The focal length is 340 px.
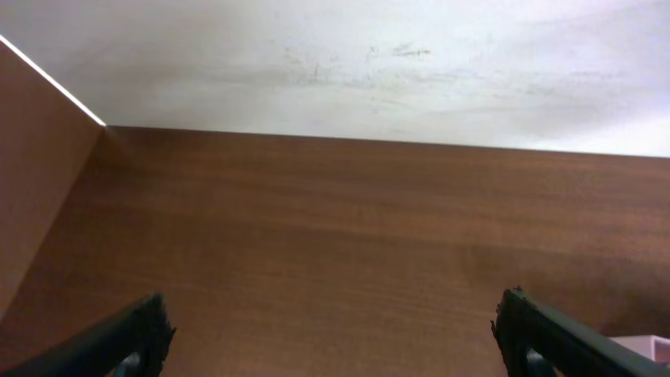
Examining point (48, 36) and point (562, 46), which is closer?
point (562, 46)

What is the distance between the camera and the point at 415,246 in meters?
0.445

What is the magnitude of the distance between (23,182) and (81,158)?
98mm

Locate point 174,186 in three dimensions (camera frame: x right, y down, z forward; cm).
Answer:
(-25.5, -0.4, 53.6)

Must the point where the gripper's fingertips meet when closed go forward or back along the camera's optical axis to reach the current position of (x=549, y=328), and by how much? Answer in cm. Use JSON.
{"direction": "back", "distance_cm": 2.2}

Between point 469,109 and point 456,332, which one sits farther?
point 469,109

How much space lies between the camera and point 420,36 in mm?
348

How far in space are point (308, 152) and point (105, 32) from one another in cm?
29.9

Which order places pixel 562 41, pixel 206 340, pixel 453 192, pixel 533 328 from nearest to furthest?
pixel 533 328, pixel 562 41, pixel 206 340, pixel 453 192

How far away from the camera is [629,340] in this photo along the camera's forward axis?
1.048ft

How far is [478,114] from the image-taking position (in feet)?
1.448

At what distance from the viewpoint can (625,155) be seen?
465 mm

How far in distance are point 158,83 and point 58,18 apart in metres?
0.125

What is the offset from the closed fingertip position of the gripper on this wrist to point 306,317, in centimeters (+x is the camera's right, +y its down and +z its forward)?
(-3.6, 12.6, 32.7)

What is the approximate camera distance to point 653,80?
0.352m

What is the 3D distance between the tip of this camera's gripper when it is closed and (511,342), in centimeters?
4.8

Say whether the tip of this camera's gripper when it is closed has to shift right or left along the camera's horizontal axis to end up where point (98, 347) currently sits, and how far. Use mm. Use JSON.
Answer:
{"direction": "left", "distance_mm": 47}

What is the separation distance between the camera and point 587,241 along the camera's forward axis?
420 mm

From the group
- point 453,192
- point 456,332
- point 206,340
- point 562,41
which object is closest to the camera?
point 562,41

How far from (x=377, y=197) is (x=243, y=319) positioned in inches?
9.46

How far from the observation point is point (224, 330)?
42.8cm

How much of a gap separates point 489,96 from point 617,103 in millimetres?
140

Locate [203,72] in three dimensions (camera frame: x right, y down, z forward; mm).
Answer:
(-175, -155, 450)

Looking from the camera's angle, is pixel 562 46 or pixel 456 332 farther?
pixel 456 332

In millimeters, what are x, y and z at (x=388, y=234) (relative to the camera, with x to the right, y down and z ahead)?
(72, 60, 458)

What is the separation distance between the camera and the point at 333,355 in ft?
1.310

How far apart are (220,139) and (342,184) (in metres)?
0.227
